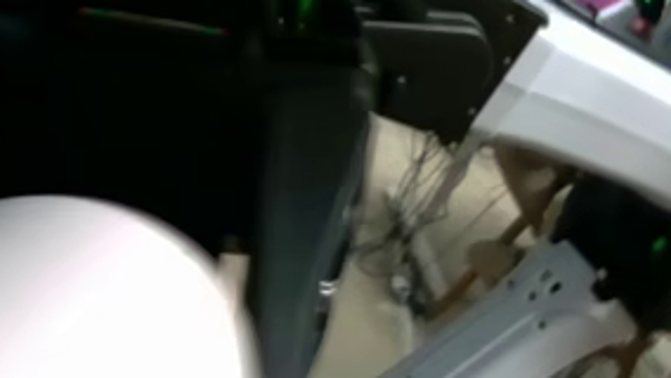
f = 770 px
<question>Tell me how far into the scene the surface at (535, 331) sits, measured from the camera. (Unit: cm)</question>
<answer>Estimated at 43.6 centimeters.</answer>
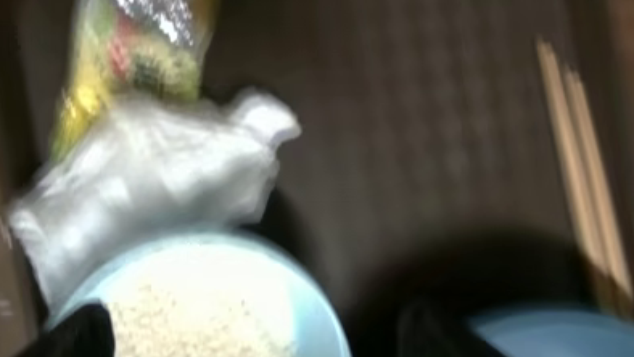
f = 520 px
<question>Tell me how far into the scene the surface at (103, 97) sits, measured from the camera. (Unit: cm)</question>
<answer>Estimated at 21.7 centimeters.</answer>
